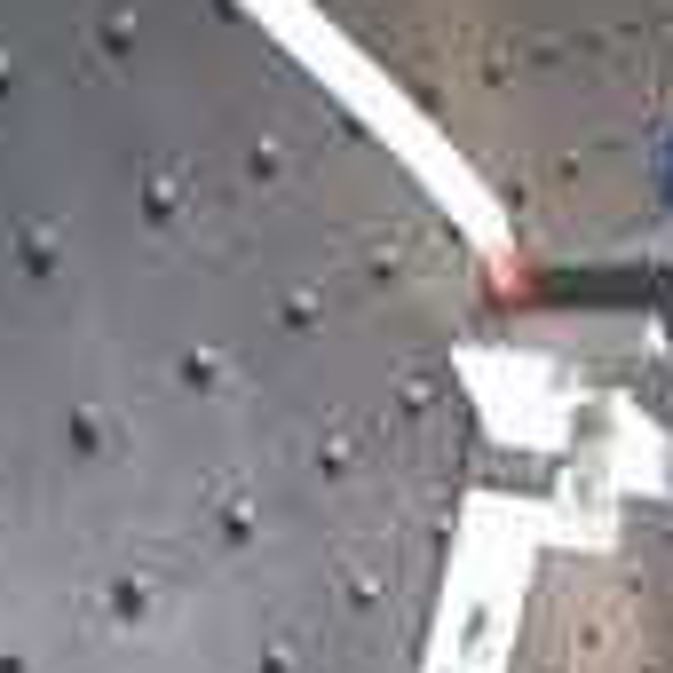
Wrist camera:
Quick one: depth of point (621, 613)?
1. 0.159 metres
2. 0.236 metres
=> 2
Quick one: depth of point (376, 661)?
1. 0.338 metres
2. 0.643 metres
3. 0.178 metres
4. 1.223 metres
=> 3
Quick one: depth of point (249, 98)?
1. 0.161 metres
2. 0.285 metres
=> 1
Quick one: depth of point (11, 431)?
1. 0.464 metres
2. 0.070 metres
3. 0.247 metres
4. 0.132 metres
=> 4
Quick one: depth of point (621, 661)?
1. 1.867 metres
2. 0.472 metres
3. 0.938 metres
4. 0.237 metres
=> 4
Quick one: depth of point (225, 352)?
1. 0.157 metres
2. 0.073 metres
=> 1
